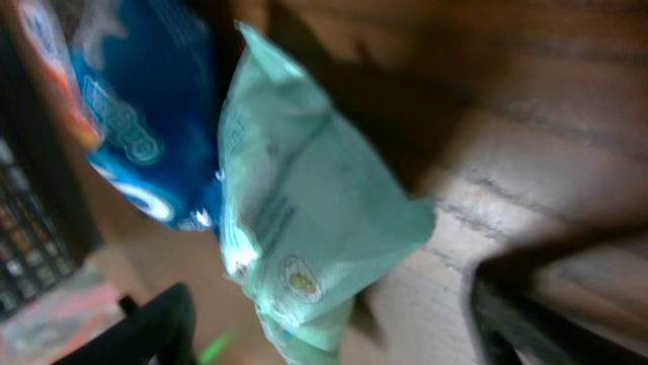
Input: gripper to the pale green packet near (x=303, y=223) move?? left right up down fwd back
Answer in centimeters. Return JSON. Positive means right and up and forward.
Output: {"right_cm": -0.4, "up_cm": 2.7, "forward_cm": -0.1}
